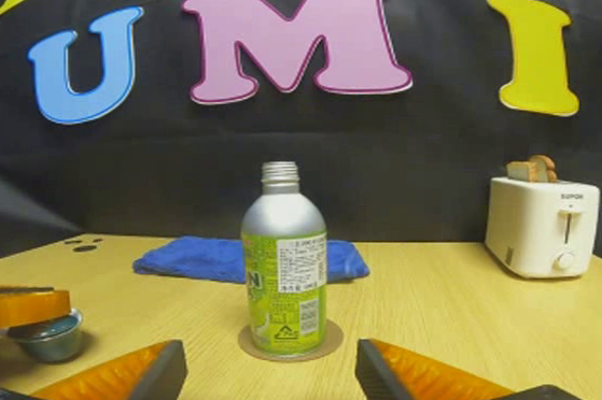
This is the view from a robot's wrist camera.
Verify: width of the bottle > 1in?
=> yes
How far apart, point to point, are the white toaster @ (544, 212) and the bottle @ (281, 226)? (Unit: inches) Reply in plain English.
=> The white toaster @ (544, 212) and the bottle @ (281, 226) sit about 13.3in from each other.
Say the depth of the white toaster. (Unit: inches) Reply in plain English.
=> The range from the camera to the white toaster is 12.7in.
